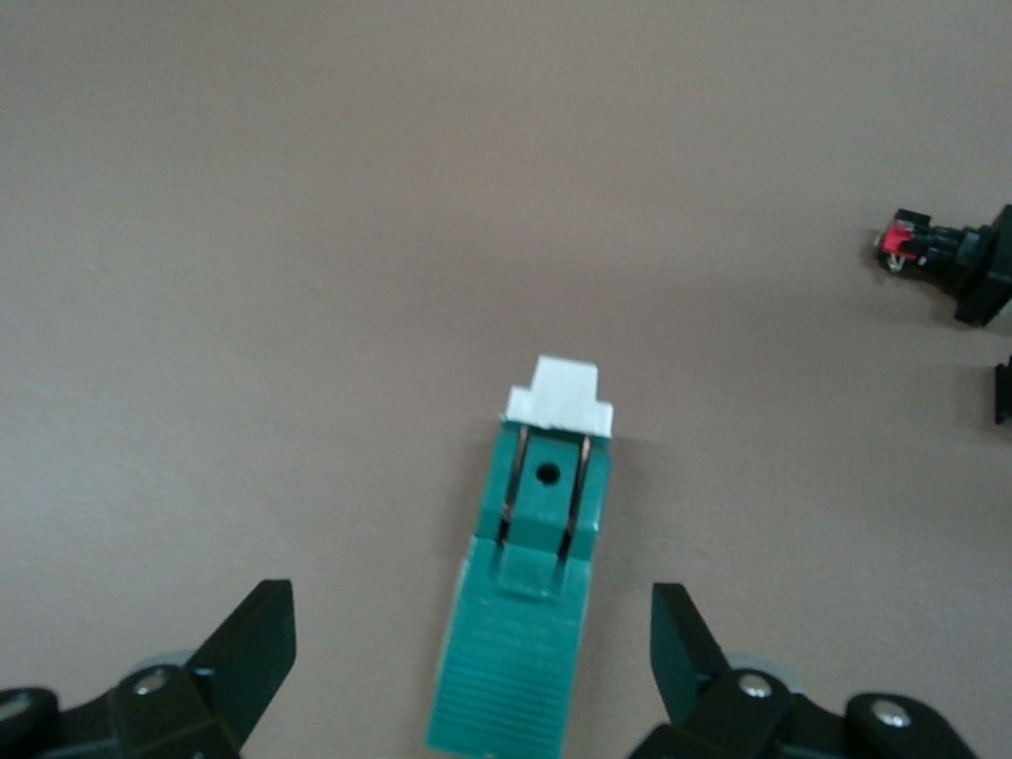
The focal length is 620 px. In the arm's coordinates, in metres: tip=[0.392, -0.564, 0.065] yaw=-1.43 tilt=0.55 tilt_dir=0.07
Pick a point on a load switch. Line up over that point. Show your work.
Load switch: pixel (535, 601)
Going straight down, the gripper lands at: (475, 631)
Gap right in the image ≈ 0.020 m
Gap up in the image ≈ 0.009 m
Image right, in the arm's axes = (cos(yaw), sin(yaw)) = (cos(-1.43), sin(-1.43)) = (0.140, -0.990)
Image up, in the arm's axes = (-sin(yaw), cos(yaw)) = (0.990, 0.140)
Move = gap right · image right + gap up · image up = 0.020 · (0.140, -0.990) + 0.009 · (0.990, 0.140) = (0.012, -0.019) m
New position = tip + move = (0.392, -0.564) + (0.012, -0.019) = (0.404, -0.583) m
Distance to move = √(0.012² + (-0.019)²) = 0.022 m
Lined up already (within 0.02 m)? 0.022 ≥ 0.02, so no
